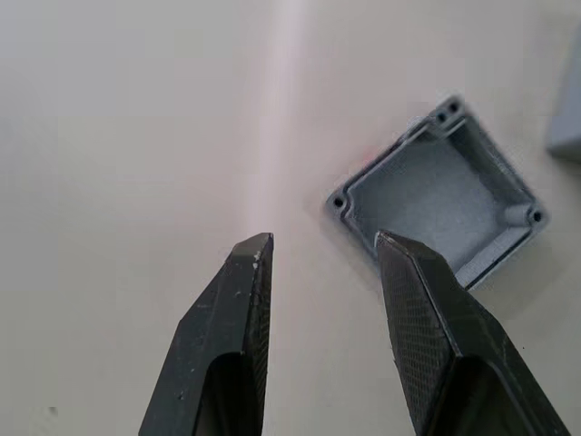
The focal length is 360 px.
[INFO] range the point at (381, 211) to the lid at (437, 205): 0.026 metres
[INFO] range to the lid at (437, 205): 0.165 metres
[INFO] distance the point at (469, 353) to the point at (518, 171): 0.148 metres
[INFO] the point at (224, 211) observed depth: 0.162 metres
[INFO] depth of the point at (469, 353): 0.056 metres
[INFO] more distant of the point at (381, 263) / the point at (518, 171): the point at (518, 171)
